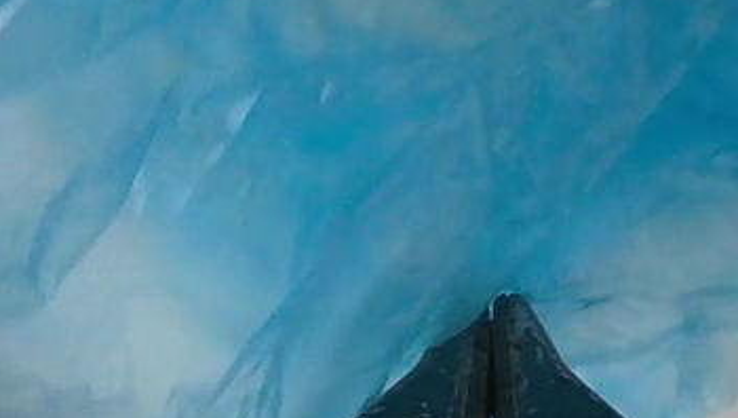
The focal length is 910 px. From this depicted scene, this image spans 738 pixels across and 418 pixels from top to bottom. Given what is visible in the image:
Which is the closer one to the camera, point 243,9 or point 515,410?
point 515,410

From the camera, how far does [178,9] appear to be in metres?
0.24

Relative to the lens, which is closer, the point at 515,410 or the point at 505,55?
the point at 515,410

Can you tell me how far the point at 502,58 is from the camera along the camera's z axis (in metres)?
0.20

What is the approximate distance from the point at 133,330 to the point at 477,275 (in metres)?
0.10

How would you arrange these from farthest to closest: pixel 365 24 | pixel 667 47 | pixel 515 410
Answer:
pixel 365 24, pixel 667 47, pixel 515 410

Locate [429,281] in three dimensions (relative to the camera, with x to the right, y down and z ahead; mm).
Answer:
(14, 17, 208)

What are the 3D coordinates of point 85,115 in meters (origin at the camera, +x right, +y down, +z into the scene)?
(-0.075, -0.025, 0.256)

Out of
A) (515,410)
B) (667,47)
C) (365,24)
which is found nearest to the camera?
(515,410)

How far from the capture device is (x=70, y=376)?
0.26 metres

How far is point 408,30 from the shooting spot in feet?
0.69

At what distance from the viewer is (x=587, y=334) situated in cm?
19.3

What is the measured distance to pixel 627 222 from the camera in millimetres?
189

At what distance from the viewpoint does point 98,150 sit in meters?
0.25

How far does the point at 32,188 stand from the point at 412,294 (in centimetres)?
11.9

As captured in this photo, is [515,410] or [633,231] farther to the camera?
[633,231]

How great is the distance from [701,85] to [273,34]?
104 millimetres

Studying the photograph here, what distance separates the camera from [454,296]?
0.673ft

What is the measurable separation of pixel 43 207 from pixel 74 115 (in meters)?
0.03

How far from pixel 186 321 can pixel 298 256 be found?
1.53 inches

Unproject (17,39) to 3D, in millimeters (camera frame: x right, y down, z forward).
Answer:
(-95, -47, 264)

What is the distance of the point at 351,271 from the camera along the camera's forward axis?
0.22m

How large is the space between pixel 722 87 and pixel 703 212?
2.6cm
